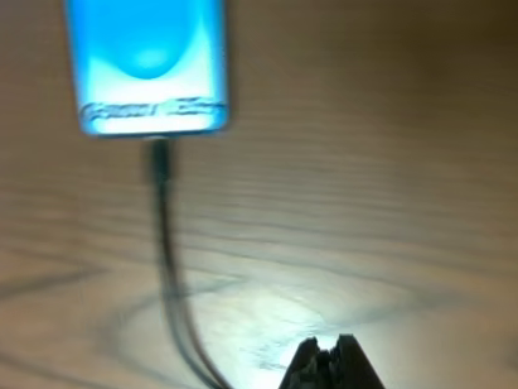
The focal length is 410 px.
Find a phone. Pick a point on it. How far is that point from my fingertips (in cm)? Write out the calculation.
Where the fingertips would meet: at (315, 376), depth ~ 9.5 cm
Phone: at (148, 43), depth ~ 20.1 cm
Ahead = object depth - fingertip depth = 20.1 - 9.5 = 10.6 cm
Right of the fingertips ~ -8.3 cm
Down from the fingertips ~ -12.5 cm
Distance = sqrt(ahead**2 + right**2 + down**2) = sqrt(10.6**2 + (-8.3)**2 + (-12.5)**2) = 18.4 cm
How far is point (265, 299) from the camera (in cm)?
22.6
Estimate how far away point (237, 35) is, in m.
0.20
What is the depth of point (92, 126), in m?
0.21
